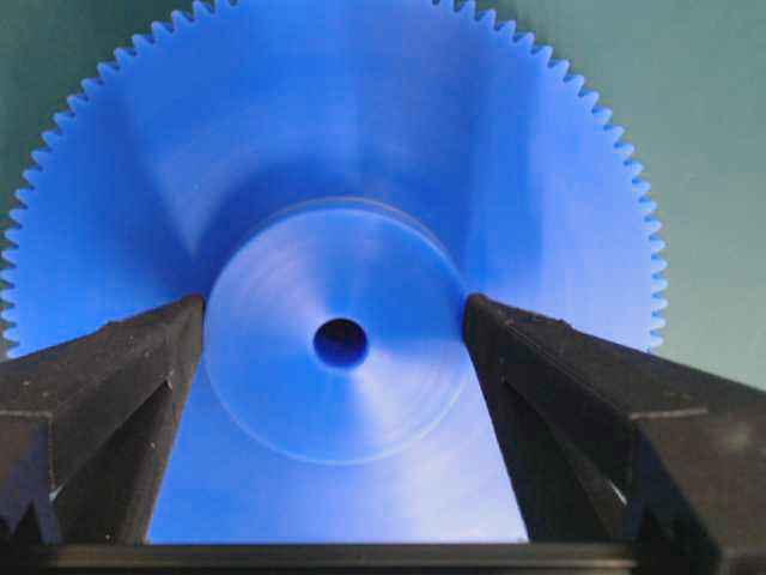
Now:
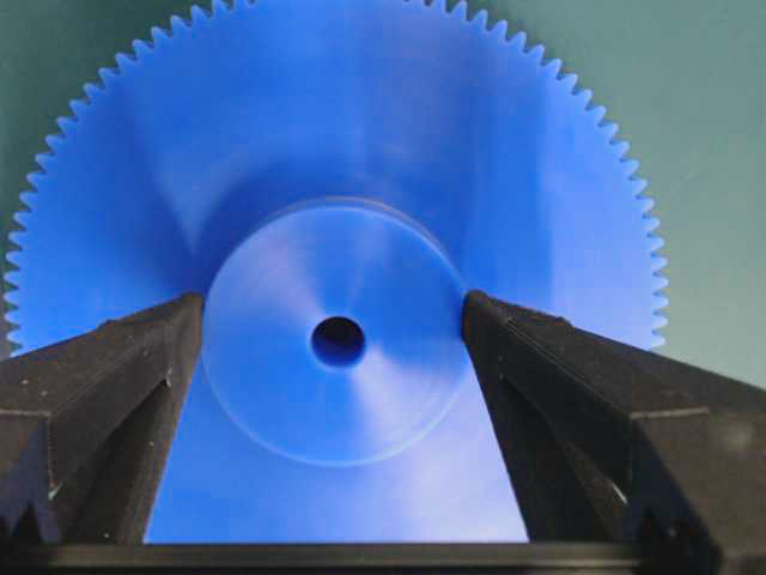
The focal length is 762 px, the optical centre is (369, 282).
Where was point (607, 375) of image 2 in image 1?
on the gripper
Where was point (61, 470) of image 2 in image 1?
on the gripper
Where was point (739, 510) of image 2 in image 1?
on the gripper
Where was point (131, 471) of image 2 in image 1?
on the gripper
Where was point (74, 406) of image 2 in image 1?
on the gripper
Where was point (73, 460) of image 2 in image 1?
on the gripper
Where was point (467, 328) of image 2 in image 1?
moved
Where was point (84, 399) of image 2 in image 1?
on the gripper
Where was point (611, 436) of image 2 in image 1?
on the gripper
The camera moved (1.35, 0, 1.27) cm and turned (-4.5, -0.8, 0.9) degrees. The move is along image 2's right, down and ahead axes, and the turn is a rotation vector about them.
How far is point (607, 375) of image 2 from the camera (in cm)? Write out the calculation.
In image 1: it moves with the camera, so can't triangulate
Depth ~ 10.8 cm
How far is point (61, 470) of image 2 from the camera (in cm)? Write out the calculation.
In image 1: it moves with the camera, so can't triangulate
Depth ~ 10.2 cm
